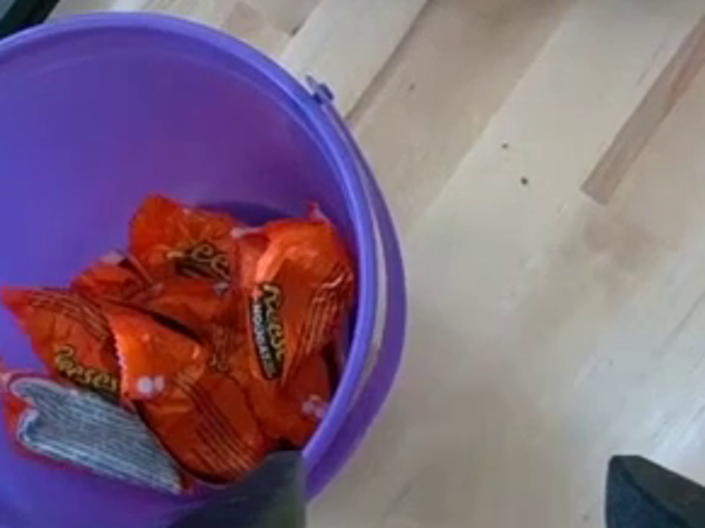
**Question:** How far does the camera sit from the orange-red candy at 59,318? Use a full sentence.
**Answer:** The camera is separated from the orange-red candy at 59,318 by 26.2 cm.

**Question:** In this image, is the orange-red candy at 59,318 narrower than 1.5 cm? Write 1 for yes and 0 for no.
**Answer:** 0

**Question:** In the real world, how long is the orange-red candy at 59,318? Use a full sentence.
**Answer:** Measured along its longest side, the orange-red candy at 59,318 is about 4.5 cm.

